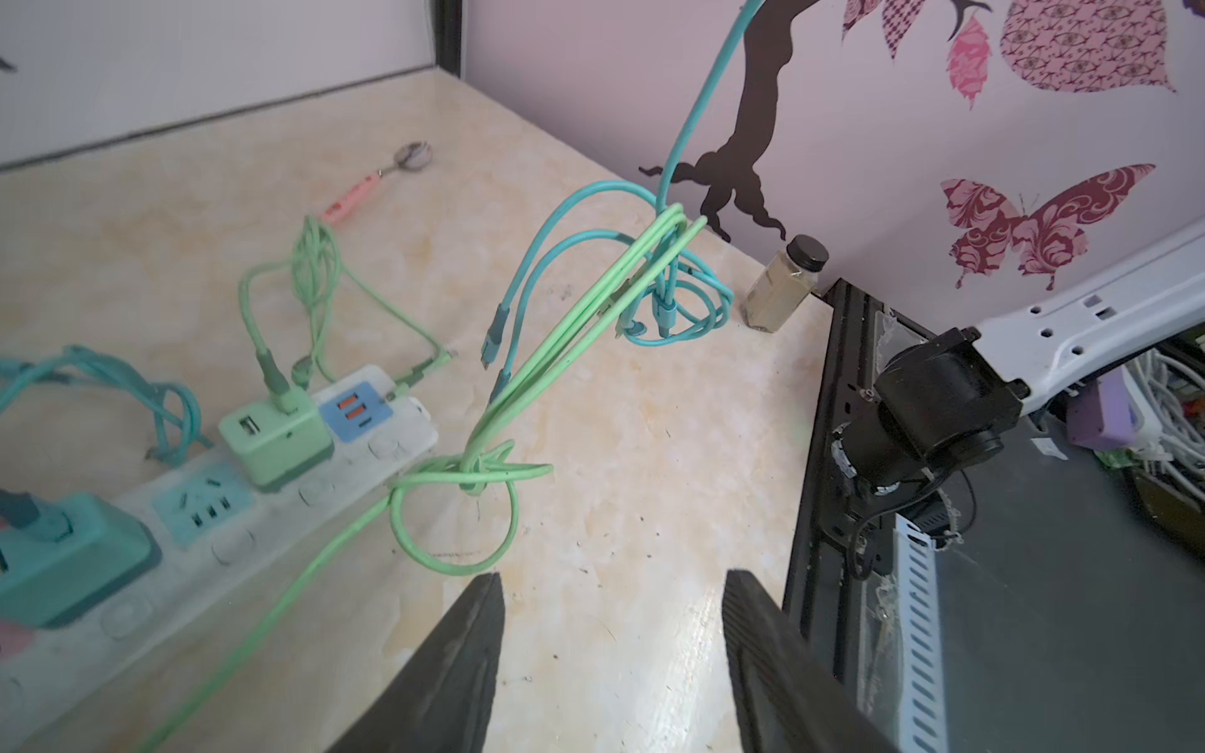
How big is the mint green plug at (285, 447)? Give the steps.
Real size ≈ 4.6 cm
Endpoints: (257, 401), (301, 473)
Size in pixels = √((301 − 257)² + (473 − 401)²) = 84 px
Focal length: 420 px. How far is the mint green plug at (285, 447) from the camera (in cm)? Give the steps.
Distance = focal length × real size ÷ size in pixels = 420 × 4.6 ÷ 84 = 23.0 cm
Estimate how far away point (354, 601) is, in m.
0.249
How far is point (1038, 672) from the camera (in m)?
0.360
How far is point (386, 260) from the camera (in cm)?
41.0
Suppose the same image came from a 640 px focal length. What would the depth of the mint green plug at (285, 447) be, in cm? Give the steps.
Distance = focal length × real size ÷ size in pixels = 640 × 4.6 ÷ 84 = 35.0 cm
